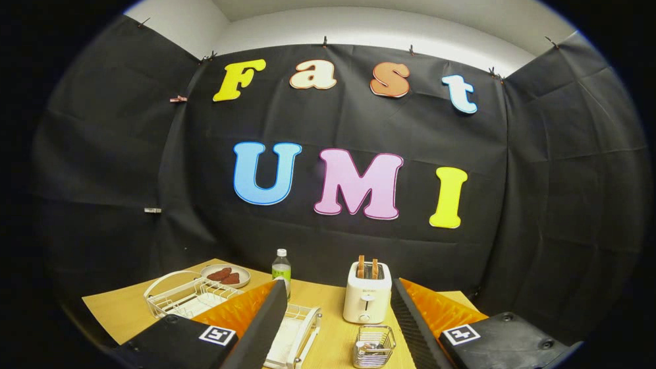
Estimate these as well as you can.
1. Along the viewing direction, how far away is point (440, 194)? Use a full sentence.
Point (440, 194) lies at roughly 83.0 cm from the camera.
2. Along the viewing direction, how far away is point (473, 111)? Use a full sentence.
Point (473, 111) lies at roughly 85.0 cm from the camera.
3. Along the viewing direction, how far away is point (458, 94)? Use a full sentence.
Point (458, 94) lies at roughly 86.3 cm from the camera.
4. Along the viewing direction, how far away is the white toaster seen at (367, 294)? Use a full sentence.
The white toaster seen at (367, 294) lies at roughly 47.1 cm from the camera.
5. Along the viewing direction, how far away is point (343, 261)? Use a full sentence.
Point (343, 261) lies at roughly 83.8 cm from the camera.
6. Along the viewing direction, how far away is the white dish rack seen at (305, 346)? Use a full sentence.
The white dish rack seen at (305, 346) lies at roughly 35.6 cm from the camera.
